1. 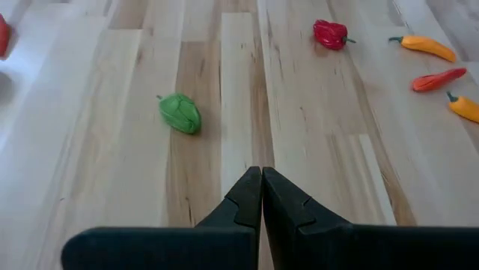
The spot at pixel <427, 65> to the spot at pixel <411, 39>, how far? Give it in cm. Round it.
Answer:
3 cm
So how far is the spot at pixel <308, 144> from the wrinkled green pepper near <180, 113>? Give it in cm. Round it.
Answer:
11 cm
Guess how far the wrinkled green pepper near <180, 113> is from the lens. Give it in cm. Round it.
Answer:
20 cm
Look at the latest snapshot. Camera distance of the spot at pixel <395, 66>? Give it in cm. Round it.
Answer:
26 cm
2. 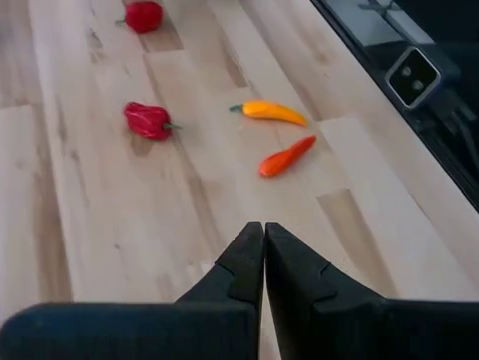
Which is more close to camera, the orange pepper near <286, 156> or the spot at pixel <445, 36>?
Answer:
the orange pepper near <286, 156>
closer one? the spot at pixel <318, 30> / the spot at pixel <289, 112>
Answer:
the spot at pixel <289, 112>
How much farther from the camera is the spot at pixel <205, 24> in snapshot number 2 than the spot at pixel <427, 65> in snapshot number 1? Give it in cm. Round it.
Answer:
9 cm
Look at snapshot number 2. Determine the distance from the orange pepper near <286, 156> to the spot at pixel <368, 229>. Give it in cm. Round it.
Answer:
8 cm
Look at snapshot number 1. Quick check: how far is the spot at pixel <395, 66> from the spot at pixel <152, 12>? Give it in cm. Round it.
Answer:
28 cm
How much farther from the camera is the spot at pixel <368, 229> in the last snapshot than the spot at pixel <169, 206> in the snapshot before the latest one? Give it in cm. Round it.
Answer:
7 cm
